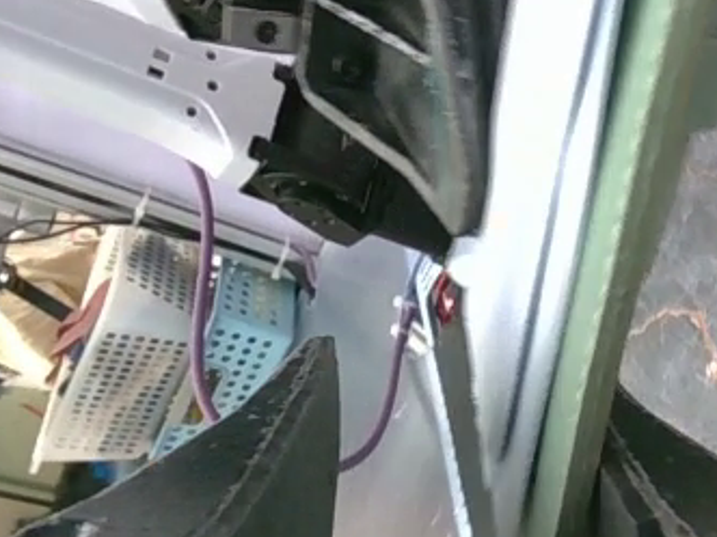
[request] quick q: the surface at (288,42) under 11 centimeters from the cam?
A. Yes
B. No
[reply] B.
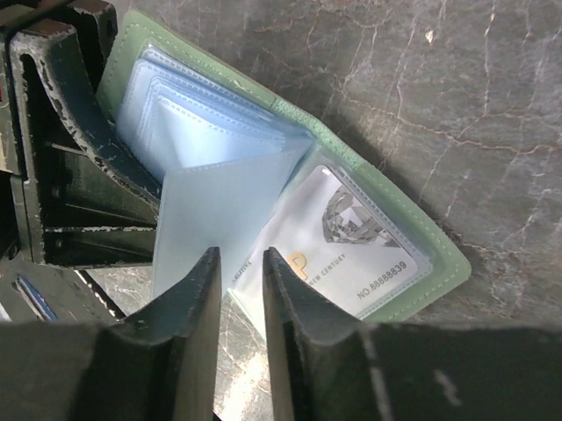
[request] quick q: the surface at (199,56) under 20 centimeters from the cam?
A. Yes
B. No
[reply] A.
